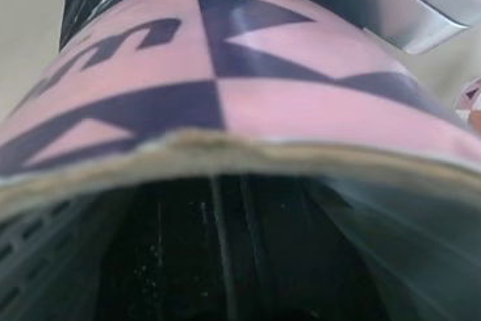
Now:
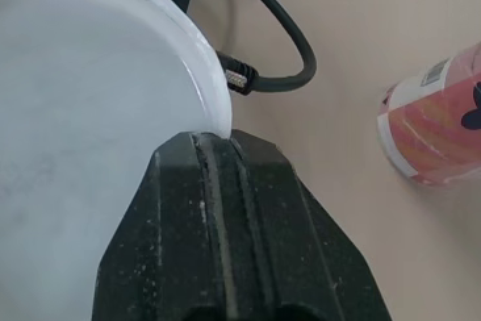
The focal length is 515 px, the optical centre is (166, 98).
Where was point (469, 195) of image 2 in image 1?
out of view
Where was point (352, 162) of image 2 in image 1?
hidden
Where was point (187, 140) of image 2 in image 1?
on the gripper
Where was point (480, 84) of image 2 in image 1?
out of view
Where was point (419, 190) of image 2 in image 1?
hidden
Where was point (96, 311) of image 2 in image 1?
on the gripper
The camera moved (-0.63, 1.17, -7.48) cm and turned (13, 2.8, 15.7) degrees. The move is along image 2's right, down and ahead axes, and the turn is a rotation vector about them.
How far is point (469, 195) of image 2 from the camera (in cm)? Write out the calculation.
In image 1: out of view, so can't triangulate
Depth ≈ 30.3 cm
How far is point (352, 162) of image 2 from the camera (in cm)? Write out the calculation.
In image 1: hidden, so can't triangulate
Depth ≈ 28.6 cm
